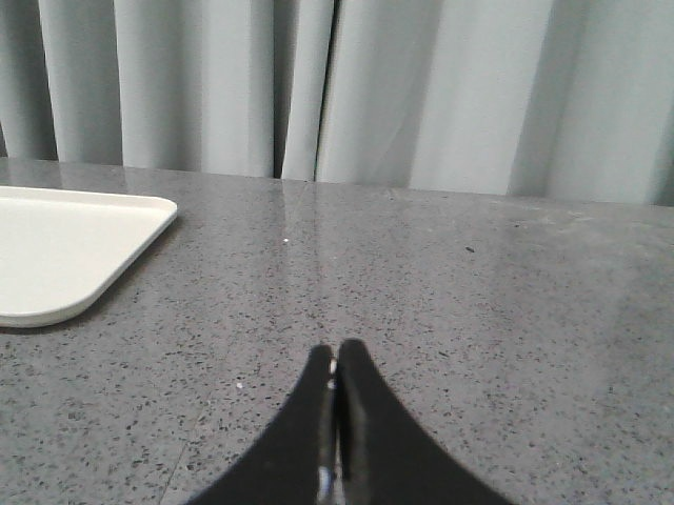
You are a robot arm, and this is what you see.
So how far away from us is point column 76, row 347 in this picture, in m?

0.285 meters.

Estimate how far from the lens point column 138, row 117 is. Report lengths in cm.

62.9 centimeters, roughly.

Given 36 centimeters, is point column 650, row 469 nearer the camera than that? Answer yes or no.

Yes

